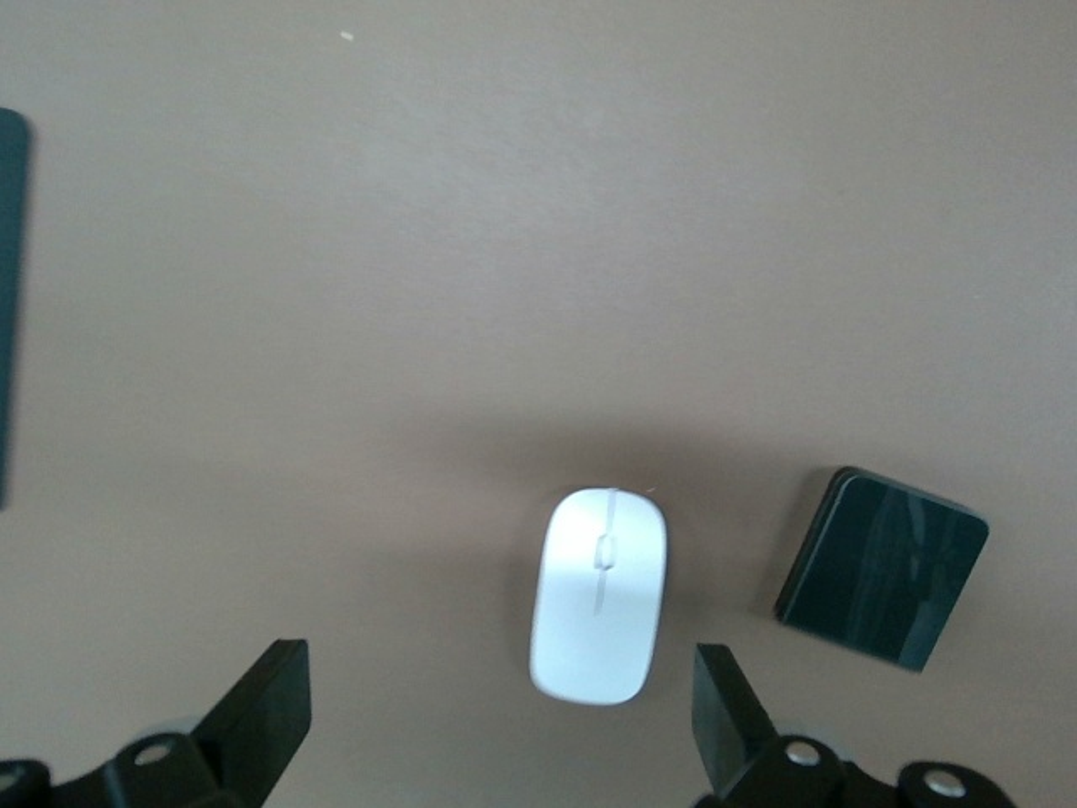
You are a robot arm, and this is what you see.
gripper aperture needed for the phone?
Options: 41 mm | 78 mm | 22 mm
78 mm
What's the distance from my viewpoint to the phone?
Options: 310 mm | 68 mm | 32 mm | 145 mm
310 mm
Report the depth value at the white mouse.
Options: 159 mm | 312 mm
312 mm
